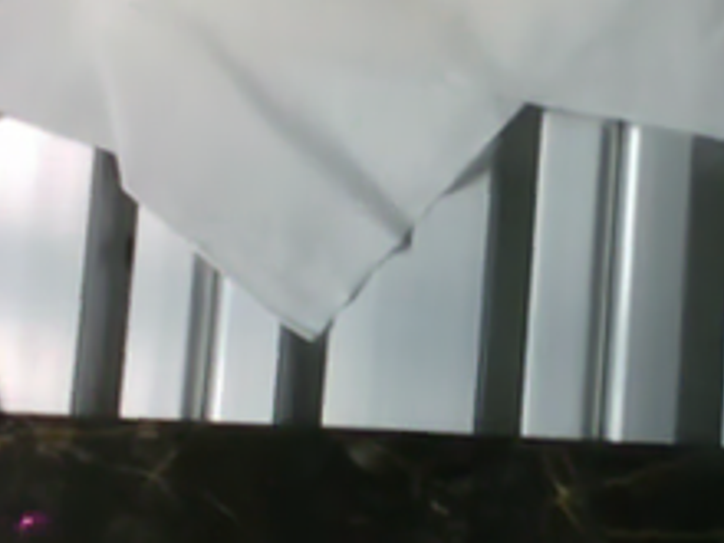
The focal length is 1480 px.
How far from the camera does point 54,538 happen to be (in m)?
0.299

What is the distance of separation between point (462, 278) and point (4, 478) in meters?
0.097

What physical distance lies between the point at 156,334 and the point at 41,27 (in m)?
0.065

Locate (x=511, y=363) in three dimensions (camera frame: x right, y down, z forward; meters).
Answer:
(0.029, 0.018, 0.291)

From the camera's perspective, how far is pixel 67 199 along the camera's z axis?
1.012 ft

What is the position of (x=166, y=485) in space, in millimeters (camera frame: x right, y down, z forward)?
(-38, 42, 297)

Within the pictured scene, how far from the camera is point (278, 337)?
29.8cm

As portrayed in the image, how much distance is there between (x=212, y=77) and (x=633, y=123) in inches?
3.31

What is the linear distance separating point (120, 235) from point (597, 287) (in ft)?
0.313

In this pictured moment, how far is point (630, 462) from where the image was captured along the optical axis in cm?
28.4

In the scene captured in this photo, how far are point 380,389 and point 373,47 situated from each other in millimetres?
68

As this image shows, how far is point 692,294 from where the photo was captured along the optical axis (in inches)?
11.31

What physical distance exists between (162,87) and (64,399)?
6.5cm

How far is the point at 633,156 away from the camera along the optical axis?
29.3 centimetres

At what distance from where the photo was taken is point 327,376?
29.6 centimetres

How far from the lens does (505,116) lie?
0.972ft

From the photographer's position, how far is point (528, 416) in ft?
0.947

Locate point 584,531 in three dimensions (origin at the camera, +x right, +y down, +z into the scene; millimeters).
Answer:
(43, 50, 283)
